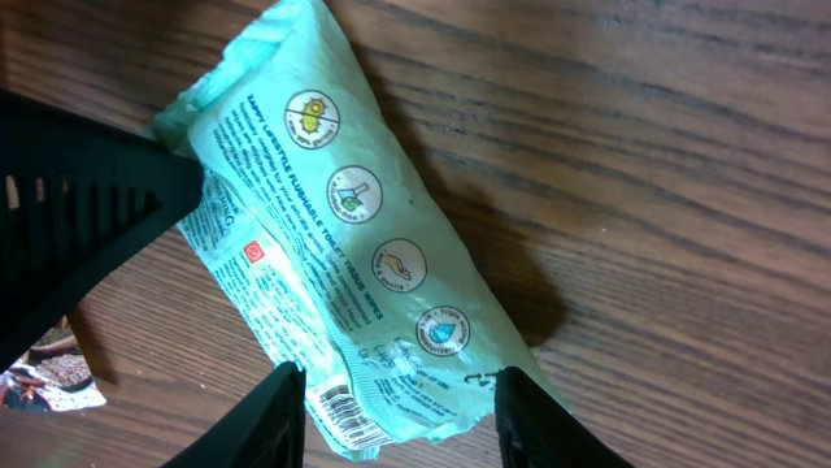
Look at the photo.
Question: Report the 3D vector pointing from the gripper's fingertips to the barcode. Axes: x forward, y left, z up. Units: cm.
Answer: (2.8, 1.5, -2.2)

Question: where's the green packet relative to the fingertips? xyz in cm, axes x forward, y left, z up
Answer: (0.4, 2.0, 3.3)

